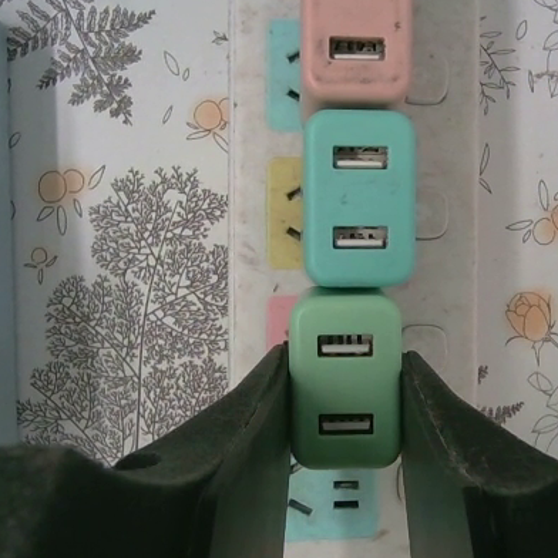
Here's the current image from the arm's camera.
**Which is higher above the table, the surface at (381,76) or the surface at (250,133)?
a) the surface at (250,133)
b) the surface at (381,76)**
b

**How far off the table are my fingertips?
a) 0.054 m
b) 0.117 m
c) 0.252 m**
a

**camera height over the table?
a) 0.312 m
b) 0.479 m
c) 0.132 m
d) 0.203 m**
d

